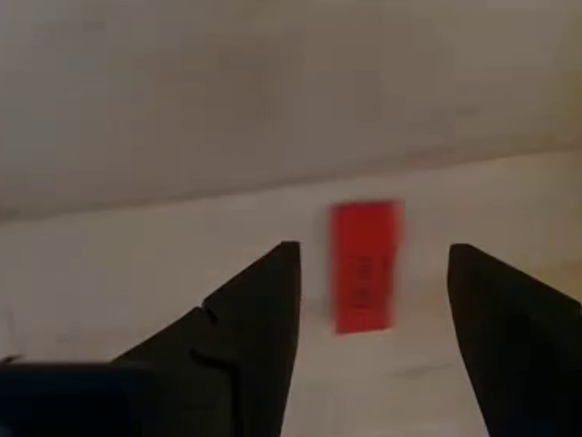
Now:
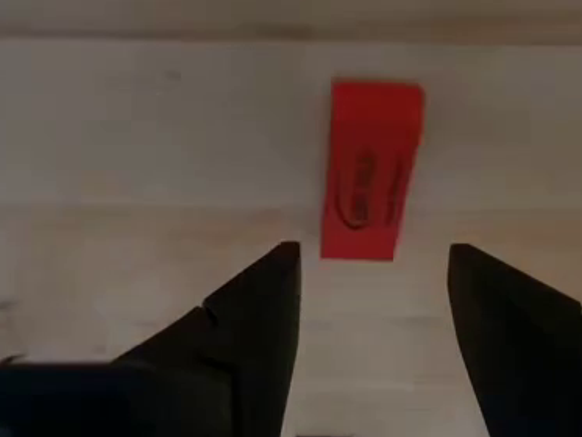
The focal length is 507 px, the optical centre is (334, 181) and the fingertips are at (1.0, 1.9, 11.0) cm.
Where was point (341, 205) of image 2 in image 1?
[347, 292]
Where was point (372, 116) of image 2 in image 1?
[361, 227]
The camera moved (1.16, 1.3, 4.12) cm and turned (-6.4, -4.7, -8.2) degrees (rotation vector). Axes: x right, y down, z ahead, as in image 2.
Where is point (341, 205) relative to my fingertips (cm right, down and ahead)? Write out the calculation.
In image 1: (347, 292)
Lens distortion: small
Corrected for the turn = (347, 292) rotated by (6.4, 4.7, 8.2) degrees = (376, 238)
Shift in x = 376 - 341 = 35 px
Pixels from centre = 376 - 334 = 42 px
Depth = (focal length × move right - pixels from centre × move ahead) / shift = (507 × 1.16 - 42 × 4.12) / 35 = (588.12 - 173.04) / 35 = 415.08 / 35 = 11.9 cm
Right of the camera = (x - centre x) × depth / focal length = (341 - 334) × 11.9 / 507 = 0.2 cm
Down from the camera = (y - centre y) × depth / focal length = (205 - 181) × 11.9 / 507 = 0.6 cm
Offset = (right, down, depth) - fingertips = (0.2, 0.6, 11.9) - (1.0, 1.9, 11.0) = (-0.8, -1.3, 0.9) cm
If I closed now, would that point be between the fingertips? maybe
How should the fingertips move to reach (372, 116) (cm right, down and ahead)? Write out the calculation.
In image 1: (361, 227)
Lens distortion: small
Corrected for the turn = (361, 227) rotated by (6.4, 4.7, 8.2) degrees = (400, 177)
Shift in y = 177 - 116 = 61 px
Pixels from centre = 177 - 181 = -4 px
Depth = (focal length × move down - pixels from centre × move ahead) / shift = (507 × 1.3 - (-4) × 4.12) / 61 = (659.1 - (-16.48)) / 61 = 675.58 / 61 = 11.1 cm
Right of the camera = (x - centre x) × depth / focal length = (372 - 334) × 11.1 / 507 = 0.8 cm
Down from the camera = (y - centre y) × depth / focal length = (116 - 181) × 11.1 / 507 = -1.4 cm
Offset = (right, down, depth) - fingertips = (0.8, -1.4, 11.1) - (1.0, 1.9, 11.0) = (-0.2, -3.3, 0.1) cm
If I closed now, would that point be between the fingertips? no
